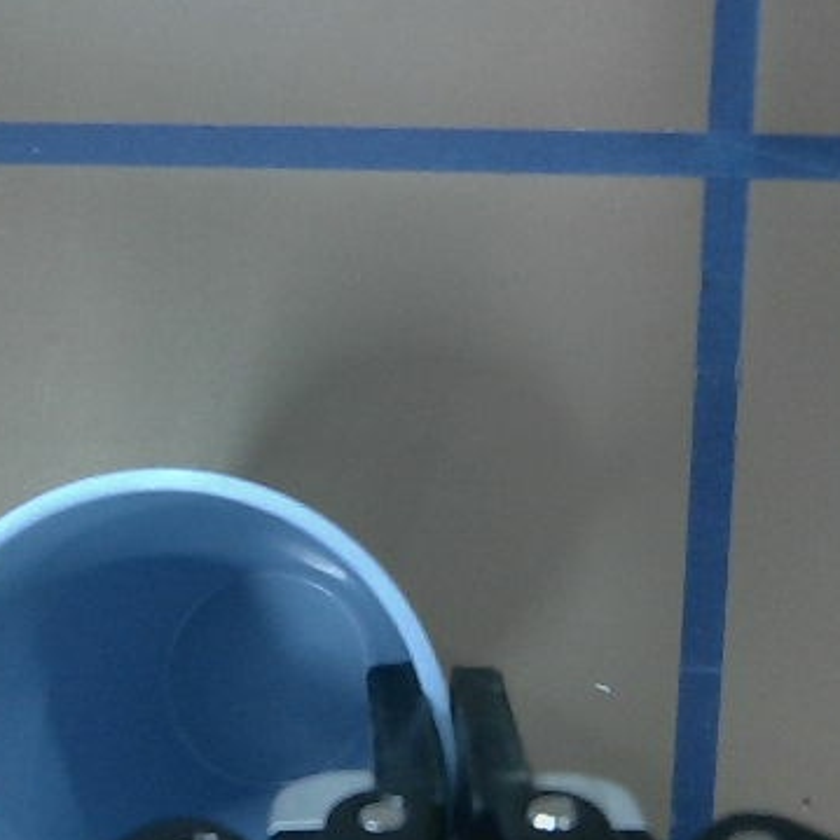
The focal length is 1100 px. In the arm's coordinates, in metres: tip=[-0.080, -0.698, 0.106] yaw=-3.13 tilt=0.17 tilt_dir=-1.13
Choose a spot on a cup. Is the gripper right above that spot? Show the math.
Cup: pixel (150, 646)
Where the gripper would land: (439, 739)
Gap right in the picture ~ -0.062 m
Gap up in the picture ~ 0.000 m
Picture right, in the arm's axes = (cos(yaw), sin(yaw)) = (cos(-3.13), sin(-3.13)) = (-1.000, -0.012)
Picture up, in the arm's axes = (-sin(yaw), cos(yaw)) = (0.012, -1.000)
Move = gap right * picture right + gap up * picture up = -0.062 * (-1.000, -0.012) + 0.000 * (0.012, -1.000) = (0.062, 0.001) m
Goal = tip + move = (-0.080, -0.698) + (0.062, 0.001) = (-0.018, -0.697) m
Distance to move = sqrt(0.062**2 + 0.001**2) = 0.062 m
Lined up (within 0.02 m)? 0.062 >= 0.02, so no
